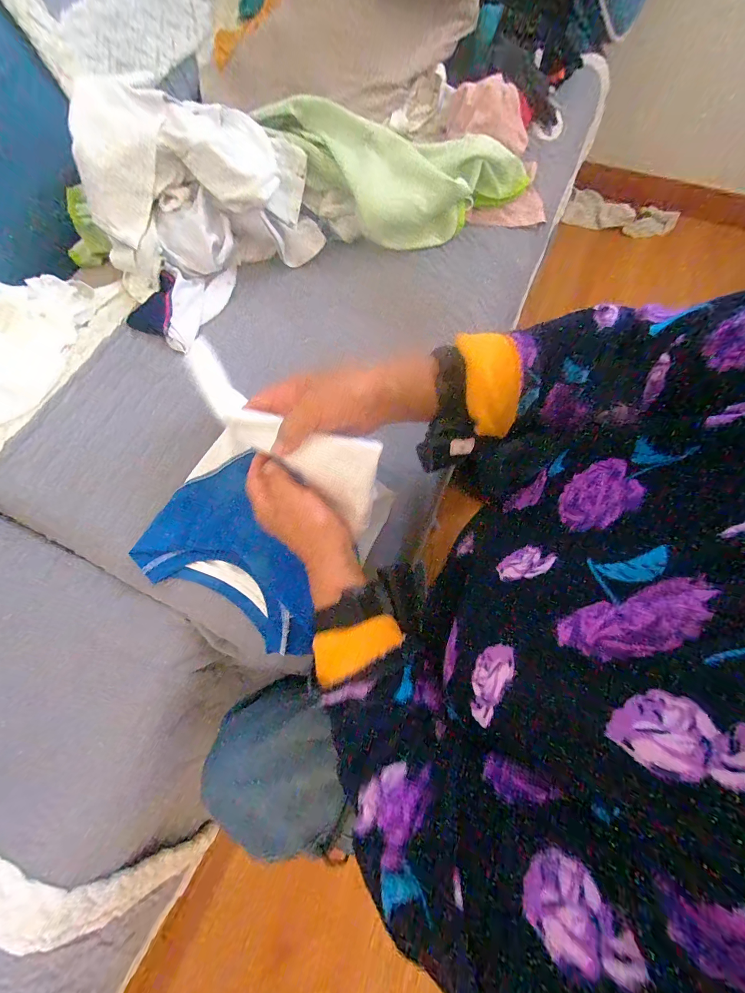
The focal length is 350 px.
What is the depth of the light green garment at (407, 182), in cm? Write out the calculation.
Opposite edges: (251, 114), (529, 177)
Actual span ≈ 40.1 cm
Apparent span = √((529 - 251)² + (177 - 114)²) = 285 px
Depth = focal length × actual span / apparent span = 350 × 40.1 / 285 = 49.2 cm
